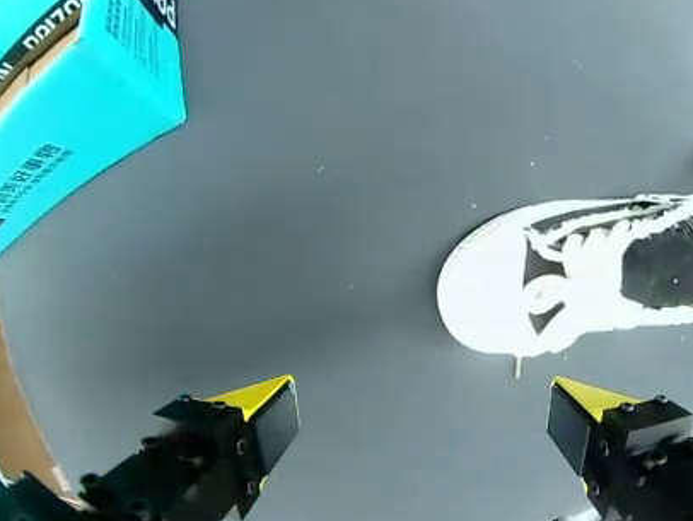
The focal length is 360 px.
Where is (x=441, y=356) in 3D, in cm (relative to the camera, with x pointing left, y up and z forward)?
(-6.9, -7.2, 25.6)

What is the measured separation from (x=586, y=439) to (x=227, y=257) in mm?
251

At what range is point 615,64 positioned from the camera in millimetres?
231

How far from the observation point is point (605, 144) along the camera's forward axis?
0.777 feet

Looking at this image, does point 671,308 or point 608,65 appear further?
point 608,65

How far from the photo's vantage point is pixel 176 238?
0.876 feet

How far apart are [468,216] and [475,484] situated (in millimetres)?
233

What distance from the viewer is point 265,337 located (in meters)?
0.265

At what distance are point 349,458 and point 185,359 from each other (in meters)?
0.155

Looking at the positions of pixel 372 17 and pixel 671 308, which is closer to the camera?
pixel 671 308

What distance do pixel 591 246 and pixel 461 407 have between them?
0.160 m

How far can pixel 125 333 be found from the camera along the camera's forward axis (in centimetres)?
27.6

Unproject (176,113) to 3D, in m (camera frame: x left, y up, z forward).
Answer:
(0.141, 0.113, 0.249)

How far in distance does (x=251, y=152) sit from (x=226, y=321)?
0.128m

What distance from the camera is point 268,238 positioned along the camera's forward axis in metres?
0.261

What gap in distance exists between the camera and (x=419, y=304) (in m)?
0.255

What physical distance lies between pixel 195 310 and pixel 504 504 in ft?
1.056

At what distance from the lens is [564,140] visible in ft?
0.788

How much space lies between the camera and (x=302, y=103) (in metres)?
0.255

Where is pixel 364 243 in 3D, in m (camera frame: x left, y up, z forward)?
(-0.013, 0.012, 0.256)

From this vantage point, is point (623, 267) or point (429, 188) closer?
point (623, 267)
